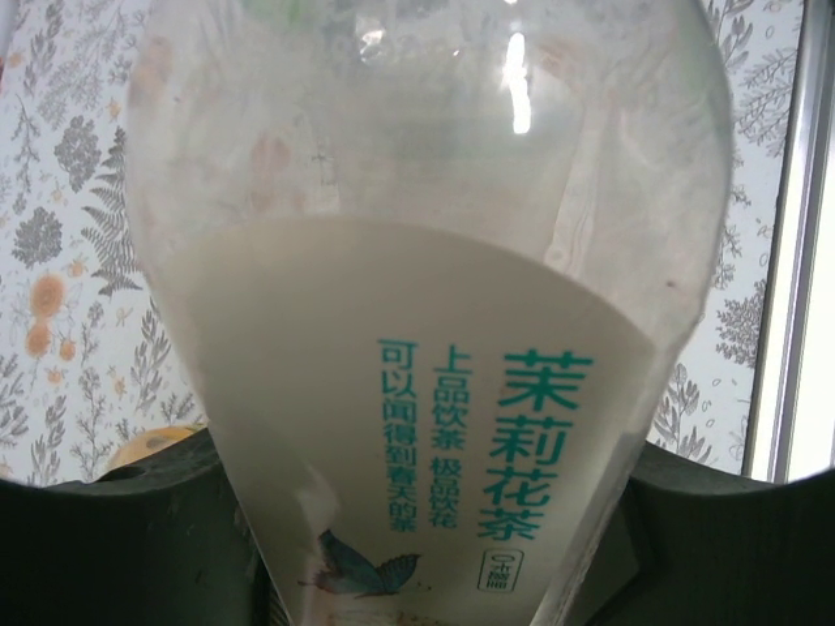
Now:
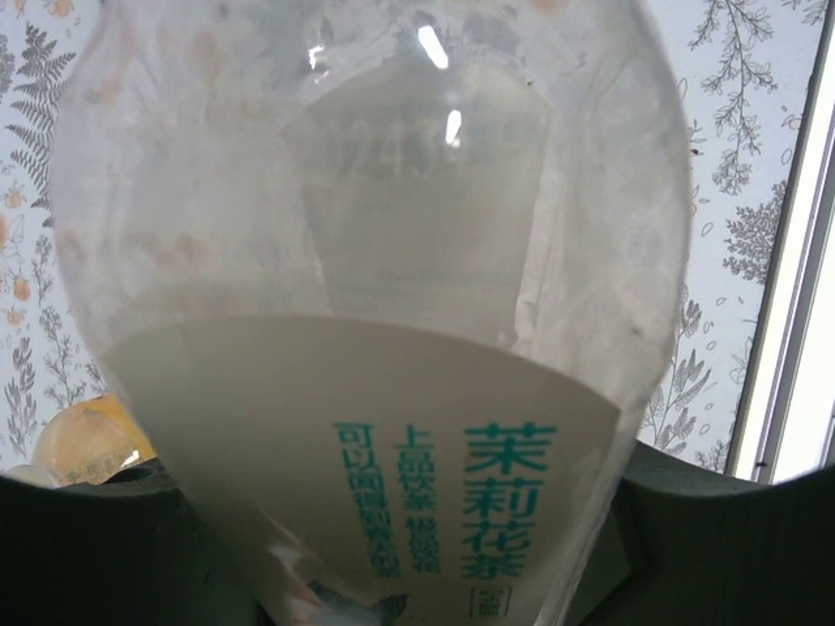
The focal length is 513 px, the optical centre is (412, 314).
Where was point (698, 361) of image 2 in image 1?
[699, 438]
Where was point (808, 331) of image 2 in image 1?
[797, 413]
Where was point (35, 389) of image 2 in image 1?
[62, 446]
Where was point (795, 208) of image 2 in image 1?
[775, 302]
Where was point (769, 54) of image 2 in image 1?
[742, 178]
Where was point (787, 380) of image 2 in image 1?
[782, 458]
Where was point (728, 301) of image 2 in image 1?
[723, 383]
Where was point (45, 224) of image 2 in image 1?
[101, 292]
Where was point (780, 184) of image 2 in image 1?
[761, 282]
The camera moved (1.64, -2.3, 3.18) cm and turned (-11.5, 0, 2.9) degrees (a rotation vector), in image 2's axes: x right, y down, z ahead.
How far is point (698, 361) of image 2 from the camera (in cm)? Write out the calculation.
In image 1: (699, 438)
Lens distortion: small
With the camera's turn undone = (699, 438) rotated by (11.5, 0, -2.9) degrees = (695, 319)
Parallax in y = 319 − 361 = -42 px
Pixels from centre = 319 − 314 = 5 px
Depth = (focal length × move down − pixels from centre × move ahead) ÷ parallax = (513 × (-2.3) − 5 × 3.18) ÷ (-42) = (-1179.9 − 15.9) ÷ (-42) = -1195.8 ÷ (-42) = 28.5 cm
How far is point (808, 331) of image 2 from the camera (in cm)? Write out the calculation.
In image 1: (797, 413)
Lens distortion: small
With the camera's turn undone = (797, 413) rotated by (11.5, 0, -2.9) degrees = (793, 290)
Parallax in y = 290 − 331 = -41 px
Pixels from centre = 290 − 314 = -24 px
Depth = (focal length × move down − pixels from centre × move ahead) ÷ parallax = (513 × (-2.3) − (-24) × 3.18) ÷ (-41) = (-1179.9 − (-76.32)) ÷ (-41) = -1103.58 ÷ (-41) = 26.9 cm
